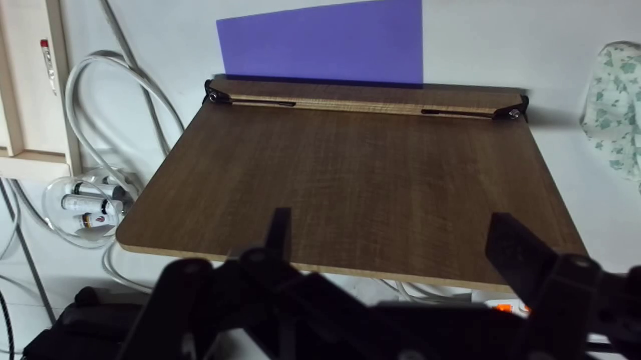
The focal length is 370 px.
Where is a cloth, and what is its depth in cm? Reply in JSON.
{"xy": [611, 119], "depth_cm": 44.5}
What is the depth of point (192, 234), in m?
0.32
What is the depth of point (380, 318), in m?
0.08
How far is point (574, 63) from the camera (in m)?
0.44
